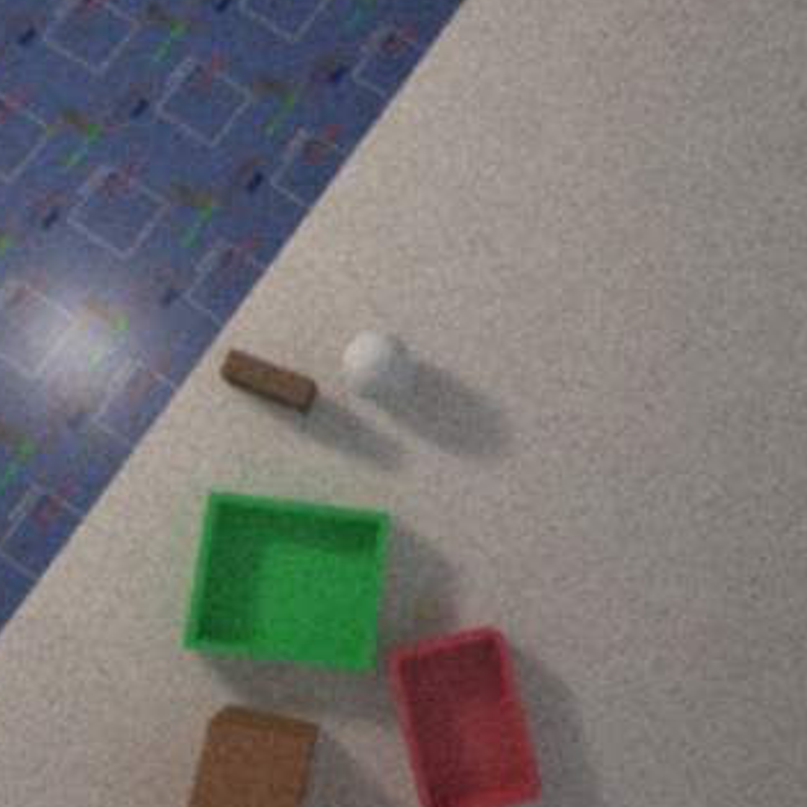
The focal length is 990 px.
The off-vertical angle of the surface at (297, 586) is 90°.
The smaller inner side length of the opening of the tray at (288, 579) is 10.3 centimetres.
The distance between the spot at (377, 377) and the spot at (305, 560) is 15.5 centimetres.
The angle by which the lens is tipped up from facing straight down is 11°.
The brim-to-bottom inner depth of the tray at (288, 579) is 2.6 centimetres.
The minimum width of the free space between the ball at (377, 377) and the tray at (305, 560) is 8.7 centimetres.
